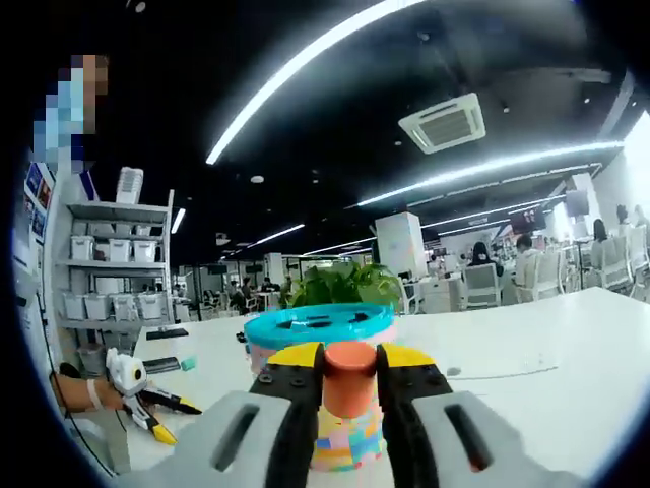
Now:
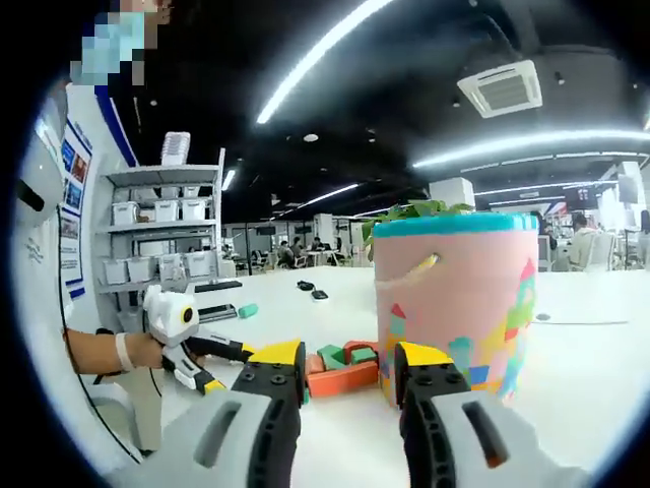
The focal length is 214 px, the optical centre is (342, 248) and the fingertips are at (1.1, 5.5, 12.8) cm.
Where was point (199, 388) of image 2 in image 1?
[150, 429]
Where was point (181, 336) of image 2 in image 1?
[134, 389]
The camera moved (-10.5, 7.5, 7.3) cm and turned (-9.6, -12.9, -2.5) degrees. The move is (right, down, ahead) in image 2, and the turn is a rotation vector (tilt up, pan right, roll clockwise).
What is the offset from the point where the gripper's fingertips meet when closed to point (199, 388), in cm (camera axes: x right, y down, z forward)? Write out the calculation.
Match in image 1: (150, 429)
Lens distortion: too large to triangulate
Estimated depth ~ 17.4 cm
Right of the camera ~ -17.4 cm
Down from the camera ~ 17.1 cm
Offset = (right, down, depth) - fingertips = (-17.4, 17.1, 17.4) - (1.1, 5.5, 12.8) = (-18.5, 11.6, 4.6) cm
Between the fingers? no
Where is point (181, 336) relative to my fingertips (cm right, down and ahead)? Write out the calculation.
Match in image 1: (134, 389)
Lens distortion: too large to triangulate
Estimated depth ~ 21.6 cm
Right of the camera ~ -22.4 cm
Down from the camera ~ 12.1 cm
Offset = (right, down, depth) - fingertips = (-22.4, 12.1, 21.6) - (1.1, 5.5, 12.8) = (-23.5, 6.6, 8.8) cm
Between the fingers? no
